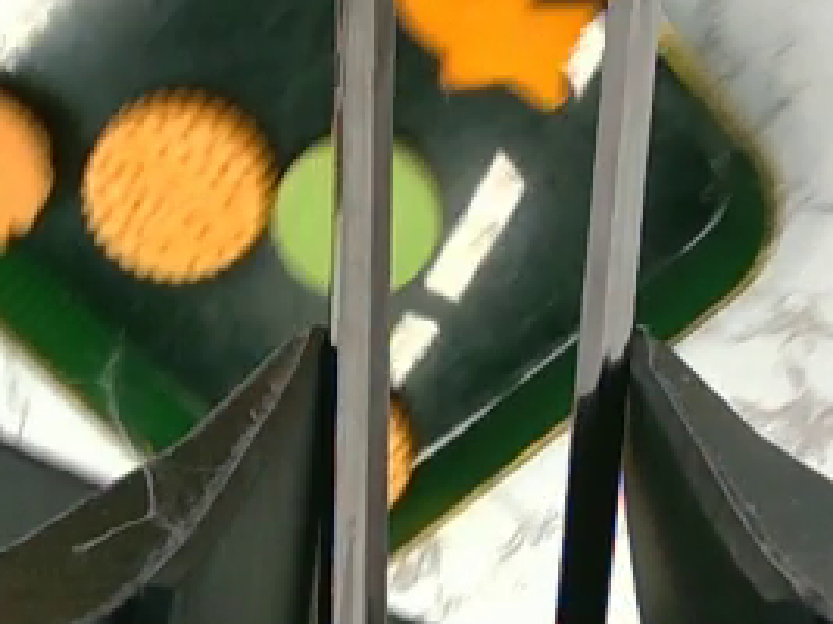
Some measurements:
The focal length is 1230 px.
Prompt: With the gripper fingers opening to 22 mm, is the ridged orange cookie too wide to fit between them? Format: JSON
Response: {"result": true}

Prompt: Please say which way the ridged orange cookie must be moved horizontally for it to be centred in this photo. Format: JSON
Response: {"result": "right"}

